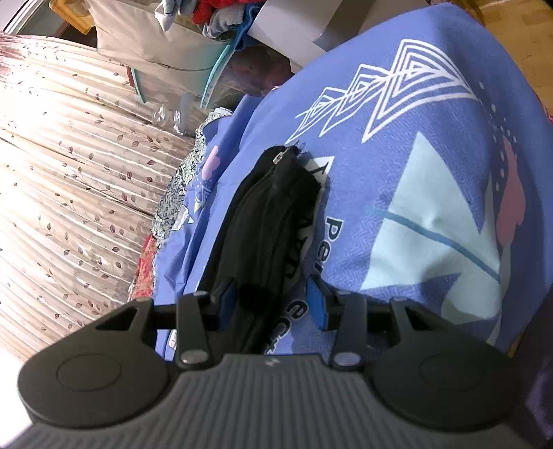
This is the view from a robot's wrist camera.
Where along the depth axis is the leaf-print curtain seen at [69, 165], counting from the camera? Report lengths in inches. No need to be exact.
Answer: 47 inches or so.
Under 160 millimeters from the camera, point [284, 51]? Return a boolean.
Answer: False
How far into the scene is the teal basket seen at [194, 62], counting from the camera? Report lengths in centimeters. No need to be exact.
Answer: 55 centimeters from the camera.
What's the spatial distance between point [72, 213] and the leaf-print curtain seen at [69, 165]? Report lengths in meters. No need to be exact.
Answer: Estimated: 0.29 meters.
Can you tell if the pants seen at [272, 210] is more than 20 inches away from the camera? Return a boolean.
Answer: False
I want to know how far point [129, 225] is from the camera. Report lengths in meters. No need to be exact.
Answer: It's about 1.37 meters away.
